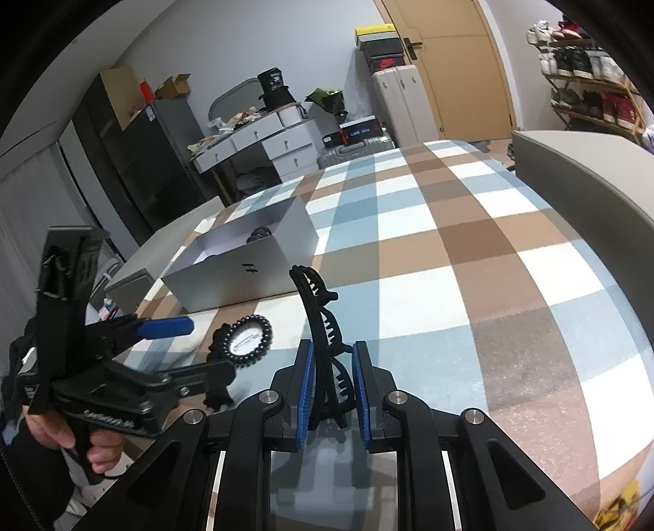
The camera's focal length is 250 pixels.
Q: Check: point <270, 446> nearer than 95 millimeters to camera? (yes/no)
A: Yes.
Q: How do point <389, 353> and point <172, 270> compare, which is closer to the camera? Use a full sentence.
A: Looking at point <389, 353> and point <172, 270>, the camera sits closer to point <389, 353>.
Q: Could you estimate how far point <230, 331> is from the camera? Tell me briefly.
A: The image puts point <230, 331> at a depth of 219 millimeters.
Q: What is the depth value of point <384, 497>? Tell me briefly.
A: From the lens, point <384, 497> is about 91 millimeters away.
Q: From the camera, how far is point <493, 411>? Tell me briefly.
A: Measured from the camera, point <493, 411> is 103 millimeters away.
